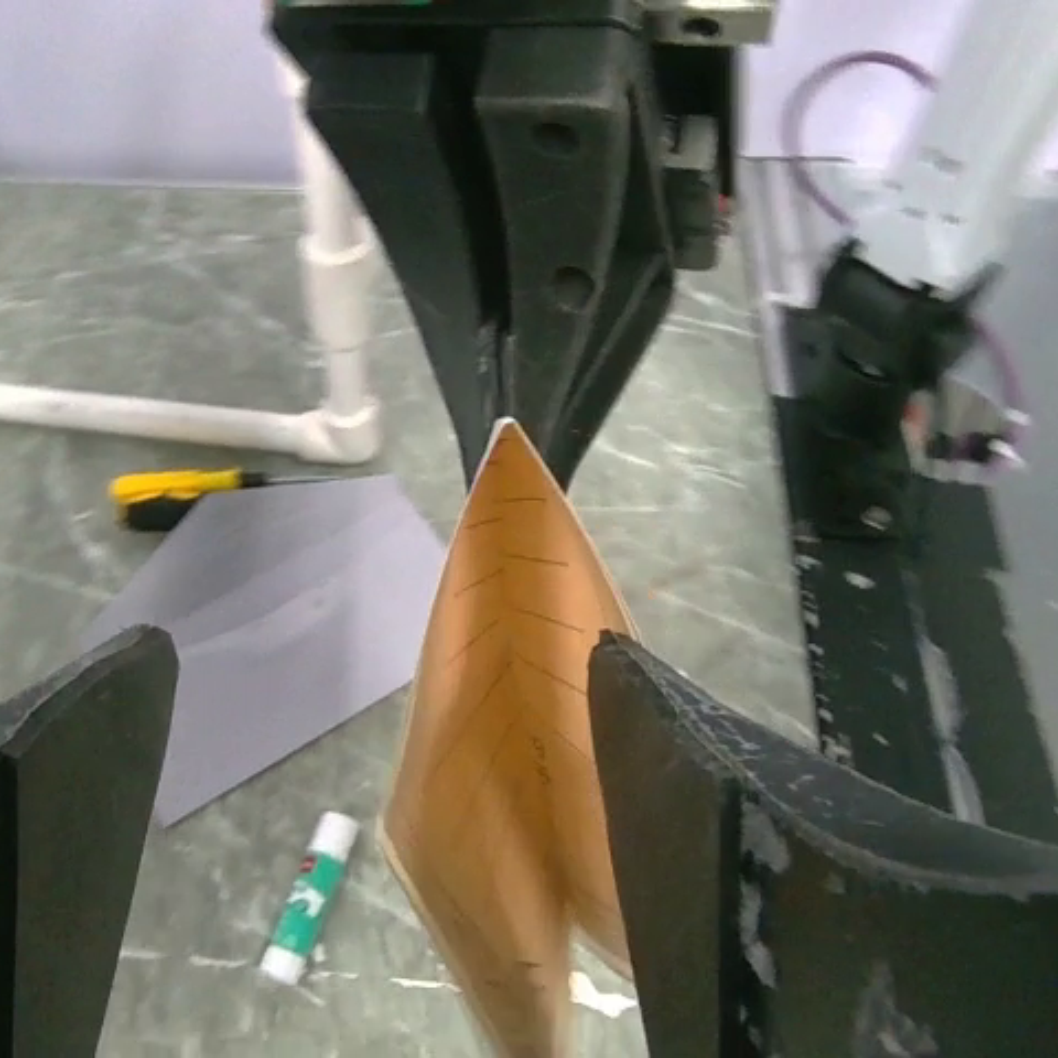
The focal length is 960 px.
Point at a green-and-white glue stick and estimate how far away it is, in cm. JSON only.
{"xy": [325, 865], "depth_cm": 46.9}
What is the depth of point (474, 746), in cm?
15.8
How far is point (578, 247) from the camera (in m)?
0.16
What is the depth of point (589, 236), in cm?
16.1
